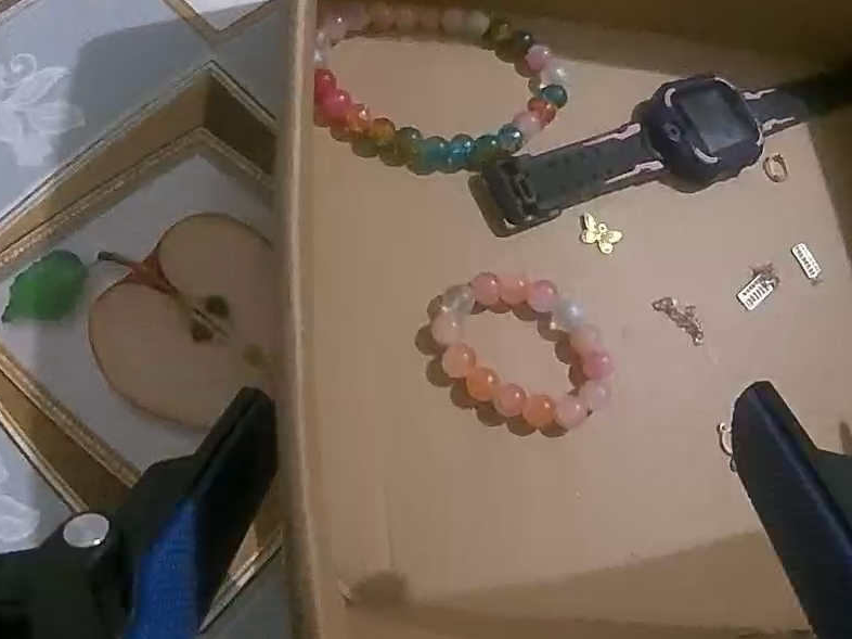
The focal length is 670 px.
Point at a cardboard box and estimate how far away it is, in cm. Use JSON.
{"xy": [483, 576], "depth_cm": 17.2}
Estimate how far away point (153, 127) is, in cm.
19.9
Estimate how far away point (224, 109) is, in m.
0.210
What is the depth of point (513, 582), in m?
0.173
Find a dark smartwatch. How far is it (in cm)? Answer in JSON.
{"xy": [695, 130], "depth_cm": 24.9}
